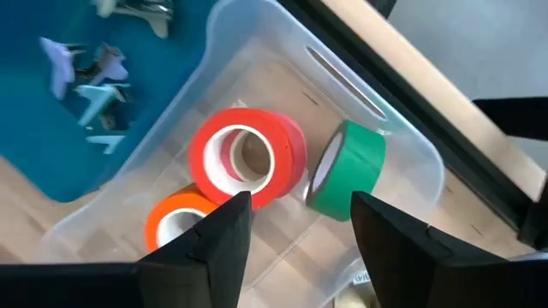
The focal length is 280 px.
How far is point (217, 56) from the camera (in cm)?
20.5
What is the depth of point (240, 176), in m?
0.18
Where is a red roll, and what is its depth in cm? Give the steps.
Pixel: (219, 182)
Edges: (189, 149), (305, 166)
Size in the image = √((305 - 189)² + (166 - 149)²) = 117 px
True size ≈ 7.3 cm
Depth = focal length · true size / size in the image = 280 · 7.3 / 117 = 17.5 cm
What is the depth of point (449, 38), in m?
0.97
